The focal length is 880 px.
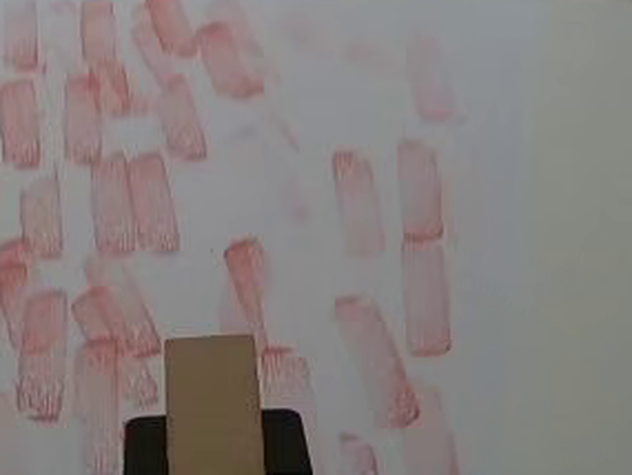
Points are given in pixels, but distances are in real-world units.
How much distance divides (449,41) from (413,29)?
14mm

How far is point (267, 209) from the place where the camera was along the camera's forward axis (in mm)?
278

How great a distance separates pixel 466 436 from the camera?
0.241m

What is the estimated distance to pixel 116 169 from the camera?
28.1cm

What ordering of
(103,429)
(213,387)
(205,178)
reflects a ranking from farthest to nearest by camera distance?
(205,178), (103,429), (213,387)

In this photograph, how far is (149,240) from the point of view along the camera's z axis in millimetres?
266

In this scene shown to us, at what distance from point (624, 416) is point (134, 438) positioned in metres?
0.145

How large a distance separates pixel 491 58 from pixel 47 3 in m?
0.168

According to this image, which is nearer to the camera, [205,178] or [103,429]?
[103,429]

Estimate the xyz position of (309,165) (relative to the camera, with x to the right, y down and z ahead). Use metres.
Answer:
(-0.003, -0.024, 0.289)

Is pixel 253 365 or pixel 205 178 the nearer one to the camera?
pixel 253 365

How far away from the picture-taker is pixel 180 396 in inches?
6.48

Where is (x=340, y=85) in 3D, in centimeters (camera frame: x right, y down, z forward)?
(0.8, -5.4, 31.1)

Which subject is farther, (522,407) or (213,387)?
(522,407)

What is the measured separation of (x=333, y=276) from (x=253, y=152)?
5.4cm

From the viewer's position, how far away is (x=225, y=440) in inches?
6.31

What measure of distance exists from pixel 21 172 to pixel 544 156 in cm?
17.3

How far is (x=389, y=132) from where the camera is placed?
0.301m

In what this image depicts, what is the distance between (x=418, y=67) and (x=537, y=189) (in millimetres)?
63

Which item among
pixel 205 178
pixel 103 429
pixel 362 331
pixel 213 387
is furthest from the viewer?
pixel 205 178

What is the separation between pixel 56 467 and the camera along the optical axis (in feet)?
0.728

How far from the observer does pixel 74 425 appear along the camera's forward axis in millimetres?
229

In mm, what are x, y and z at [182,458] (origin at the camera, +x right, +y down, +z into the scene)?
(-24, 40, 158)
